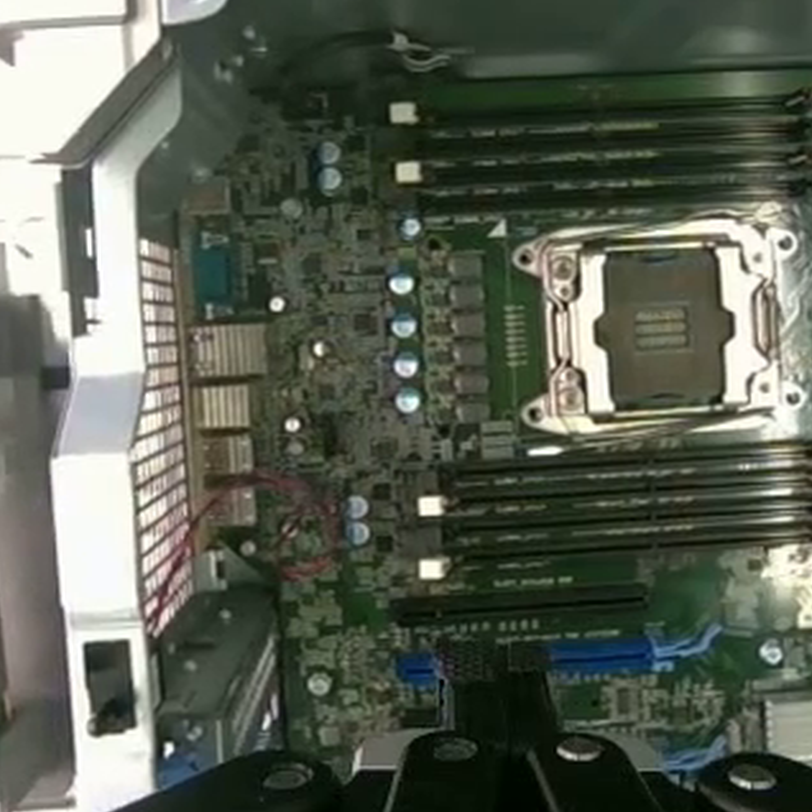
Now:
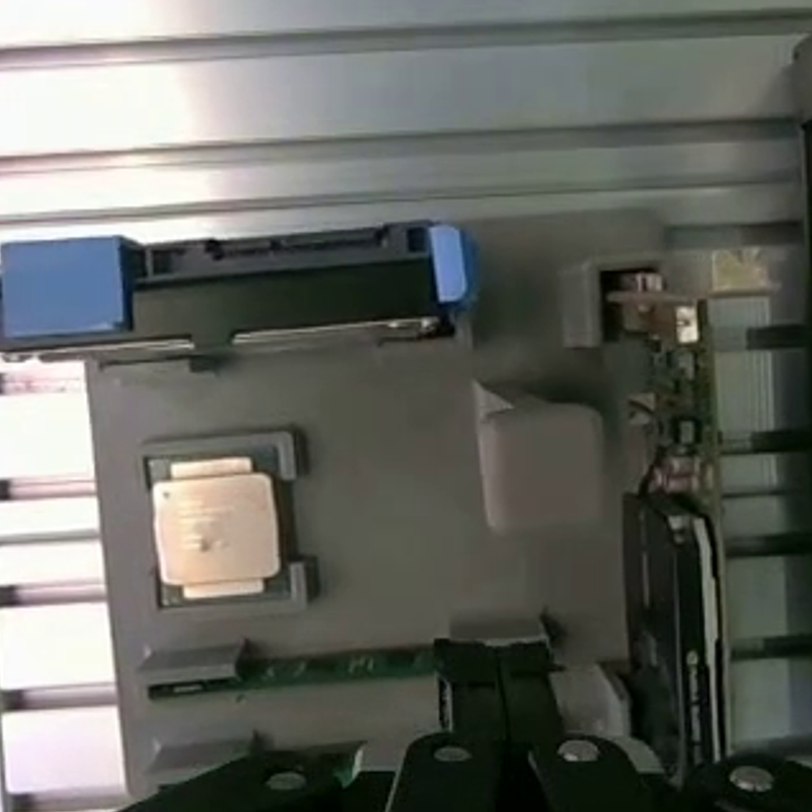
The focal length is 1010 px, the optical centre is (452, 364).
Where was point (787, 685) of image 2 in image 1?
hidden
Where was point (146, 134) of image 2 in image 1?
out of view
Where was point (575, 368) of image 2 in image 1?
out of view
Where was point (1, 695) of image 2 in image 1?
out of view
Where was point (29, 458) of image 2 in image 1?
out of view
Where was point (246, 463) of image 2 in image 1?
out of view
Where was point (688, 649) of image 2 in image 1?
out of view
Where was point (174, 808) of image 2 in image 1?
on the gripper
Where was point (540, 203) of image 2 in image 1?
out of view
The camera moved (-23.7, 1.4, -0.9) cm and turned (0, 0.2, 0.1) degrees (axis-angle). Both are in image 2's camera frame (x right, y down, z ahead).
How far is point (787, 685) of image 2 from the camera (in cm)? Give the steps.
In image 1: hidden, so can't triangulate
Depth ≈ 38.7 cm
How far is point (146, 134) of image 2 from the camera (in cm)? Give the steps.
In image 1: out of view, so can't triangulate
Depth ≈ 37.4 cm
